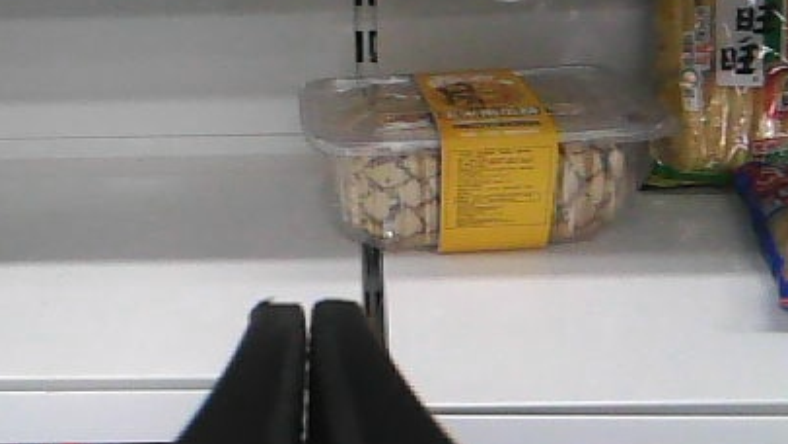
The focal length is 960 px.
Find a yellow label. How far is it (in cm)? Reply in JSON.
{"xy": [497, 131], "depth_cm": 60.1}
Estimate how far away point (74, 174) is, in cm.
83.0
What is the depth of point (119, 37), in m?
0.826
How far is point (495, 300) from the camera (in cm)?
58.6
